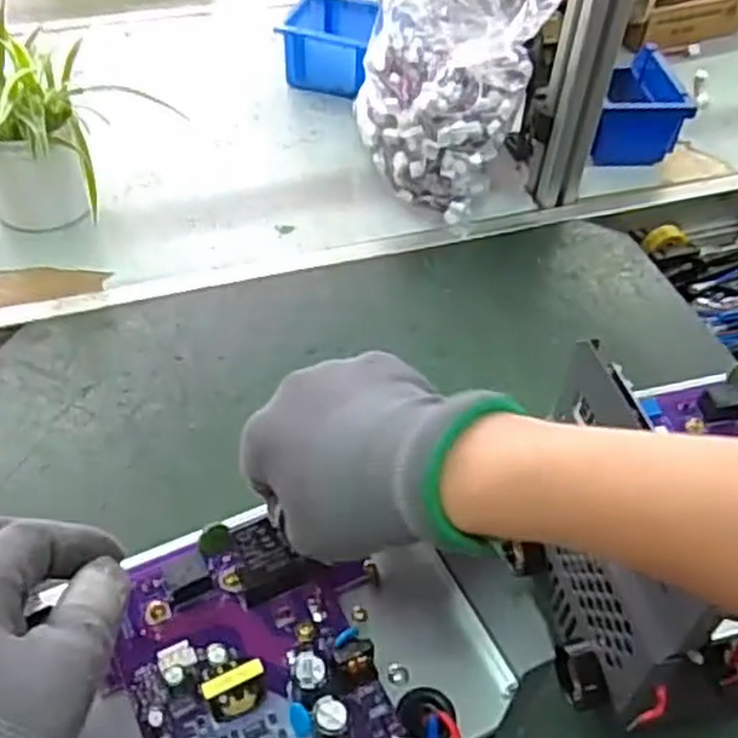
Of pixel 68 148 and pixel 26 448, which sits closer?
pixel 26 448

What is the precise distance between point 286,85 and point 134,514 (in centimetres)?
58.7

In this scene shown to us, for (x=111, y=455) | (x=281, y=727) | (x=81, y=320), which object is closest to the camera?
(x=281, y=727)

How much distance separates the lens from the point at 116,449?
0.613 meters

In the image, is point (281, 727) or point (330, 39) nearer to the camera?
point (281, 727)

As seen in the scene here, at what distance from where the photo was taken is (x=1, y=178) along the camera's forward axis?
73.8 cm

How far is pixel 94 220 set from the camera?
77.5 cm

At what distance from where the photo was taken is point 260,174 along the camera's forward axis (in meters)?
0.856

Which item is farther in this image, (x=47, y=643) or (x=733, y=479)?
(x=47, y=643)

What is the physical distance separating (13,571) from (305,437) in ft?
0.386

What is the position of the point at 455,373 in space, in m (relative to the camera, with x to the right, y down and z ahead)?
(0.072, 0.004, 0.699)

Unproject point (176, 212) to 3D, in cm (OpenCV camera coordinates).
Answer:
(-18.6, -15.1, 80.5)

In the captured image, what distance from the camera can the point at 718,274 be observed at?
33.38 inches

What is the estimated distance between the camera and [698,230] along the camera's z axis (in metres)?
0.910

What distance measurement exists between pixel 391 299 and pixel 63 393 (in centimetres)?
28.4

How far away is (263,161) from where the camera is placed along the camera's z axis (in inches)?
34.22

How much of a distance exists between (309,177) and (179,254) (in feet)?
0.557

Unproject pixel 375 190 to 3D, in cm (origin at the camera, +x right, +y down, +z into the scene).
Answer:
(0.6, -17.8, 83.6)

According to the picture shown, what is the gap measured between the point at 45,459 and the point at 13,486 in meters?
0.030

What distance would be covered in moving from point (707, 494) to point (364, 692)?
0.588ft

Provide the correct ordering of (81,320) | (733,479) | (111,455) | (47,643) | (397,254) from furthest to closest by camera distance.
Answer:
1. (397,254)
2. (81,320)
3. (111,455)
4. (47,643)
5. (733,479)

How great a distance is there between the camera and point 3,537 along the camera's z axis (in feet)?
1.030

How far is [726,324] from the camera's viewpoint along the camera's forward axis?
791 millimetres
